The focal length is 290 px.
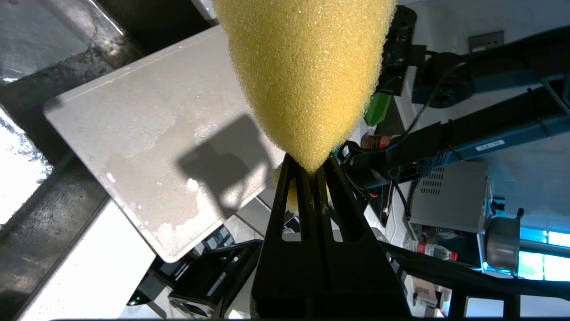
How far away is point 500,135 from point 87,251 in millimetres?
620

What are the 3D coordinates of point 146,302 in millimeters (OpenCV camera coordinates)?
(-498, 498, 1046)

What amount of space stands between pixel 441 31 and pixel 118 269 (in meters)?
1.056

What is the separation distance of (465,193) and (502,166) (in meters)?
0.230

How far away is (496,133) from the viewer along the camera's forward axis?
470 mm

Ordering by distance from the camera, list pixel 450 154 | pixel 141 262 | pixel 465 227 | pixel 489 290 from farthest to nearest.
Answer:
pixel 465 227, pixel 450 154, pixel 141 262, pixel 489 290

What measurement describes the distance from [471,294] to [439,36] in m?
0.882

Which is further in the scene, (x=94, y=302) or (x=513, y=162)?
(x=513, y=162)

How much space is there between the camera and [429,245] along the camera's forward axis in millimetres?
1257

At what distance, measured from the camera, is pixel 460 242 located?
1.263 m

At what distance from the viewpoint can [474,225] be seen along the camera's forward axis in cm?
113.4

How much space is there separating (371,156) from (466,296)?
0.382m

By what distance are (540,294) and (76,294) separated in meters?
0.488

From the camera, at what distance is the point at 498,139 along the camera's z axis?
1.553 feet

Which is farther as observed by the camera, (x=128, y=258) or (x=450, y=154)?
(x=450, y=154)

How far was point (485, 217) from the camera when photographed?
118.3 cm

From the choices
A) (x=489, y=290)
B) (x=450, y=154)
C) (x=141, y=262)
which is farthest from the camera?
(x=450, y=154)

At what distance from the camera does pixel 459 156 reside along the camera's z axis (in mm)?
525

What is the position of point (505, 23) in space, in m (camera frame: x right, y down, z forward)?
(0.643, -0.410, 0.827)

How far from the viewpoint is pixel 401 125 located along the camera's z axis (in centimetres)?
117.0

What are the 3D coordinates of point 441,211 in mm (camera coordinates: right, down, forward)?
(668, 196, 1213)

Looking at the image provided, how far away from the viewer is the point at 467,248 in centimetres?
126.5

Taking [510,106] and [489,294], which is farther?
[510,106]
